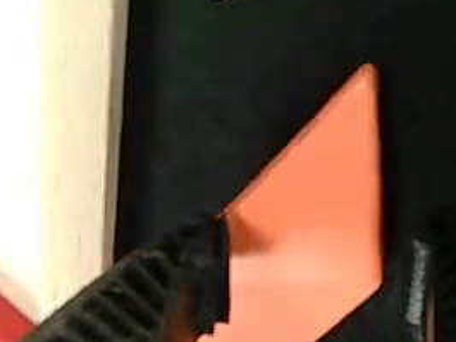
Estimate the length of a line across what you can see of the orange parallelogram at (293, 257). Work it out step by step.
Physical size: about 2.7 cm
Edge pixels: (234, 202), (352, 312)
Size in pixels = sqrt((352 - 234)^2 + (312 - 202)^2) = 161 px
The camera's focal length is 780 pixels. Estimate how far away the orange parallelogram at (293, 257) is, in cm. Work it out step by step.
Depth = focal length * physical size / size in pixels = 780 * 2.7 / 161 = 13.1 cm
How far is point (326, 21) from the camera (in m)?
0.11
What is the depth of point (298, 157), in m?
0.12
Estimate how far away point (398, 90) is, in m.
0.12
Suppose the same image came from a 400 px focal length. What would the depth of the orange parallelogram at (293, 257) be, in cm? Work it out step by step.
Depth = focal length * physical size / size in pixels = 400 * 2.7 / 161 = 6.7 cm
